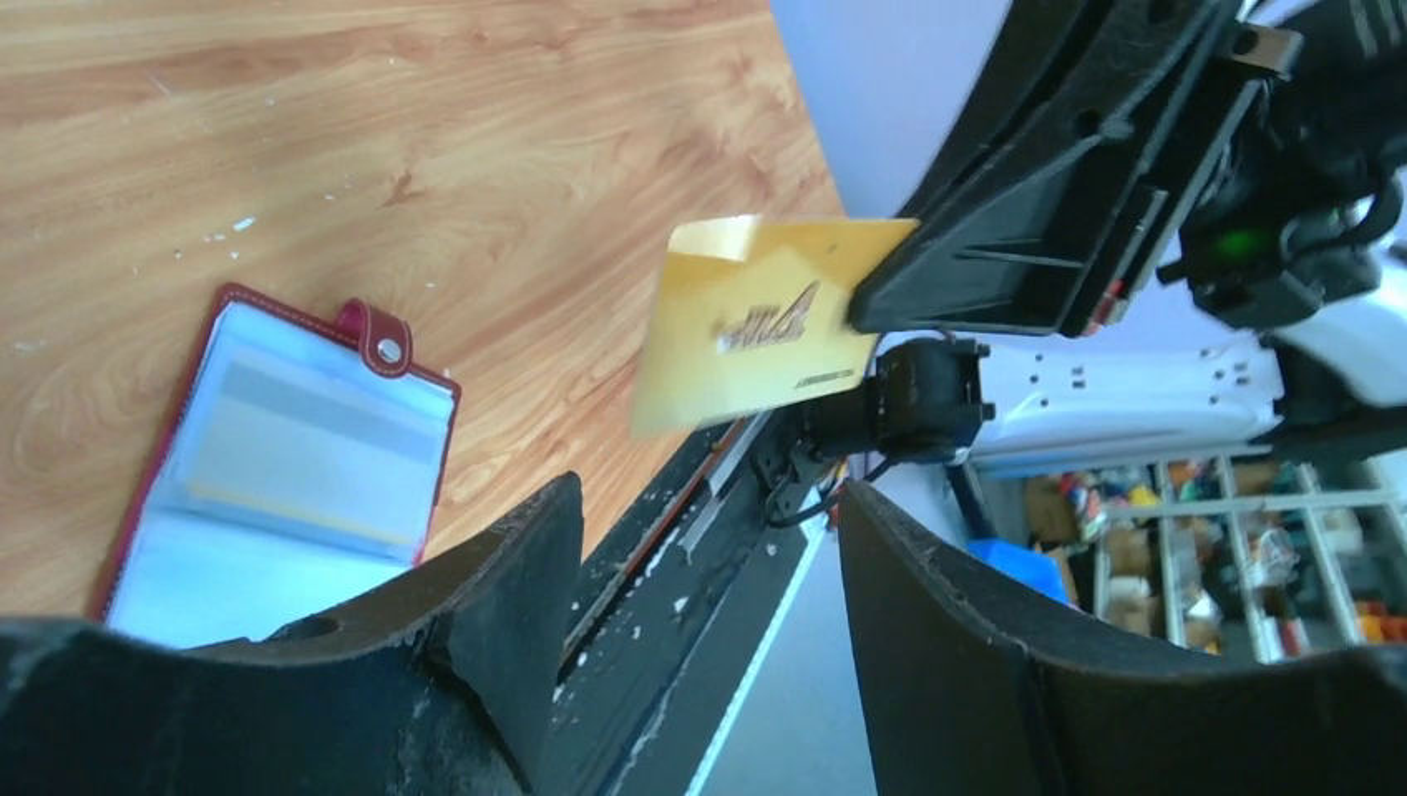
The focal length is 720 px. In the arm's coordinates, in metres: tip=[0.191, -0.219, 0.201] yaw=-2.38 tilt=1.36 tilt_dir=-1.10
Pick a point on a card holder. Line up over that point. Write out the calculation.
Card holder: pixel (276, 521)
Going straight down, the gripper lands at: (296, 548)
Error right in the picture ≈ -0.008 m
Error up in the picture ≈ 0.009 m
Picture right, in the arm's axes = (cos(yaw), sin(yaw)) = (cos(-2.38), sin(-2.38)) = (-0.724, -0.690)
Picture up, in the arm's axes = (-sin(yaw), cos(yaw)) = (0.690, -0.724)
Move = error right × picture right + error up × picture up = -0.008 × (-0.724, -0.690) + 0.009 × (0.690, -0.724) = (0.012, -0.001) m
Target = tip + move = (0.191, -0.219) + (0.012, -0.001) = (0.203, -0.220) m
Distance to move = √(0.012² + (-0.001)²) = 0.012 m
Lined up before moving (within 0.02 m)? 0.012 < 0.02, so yes
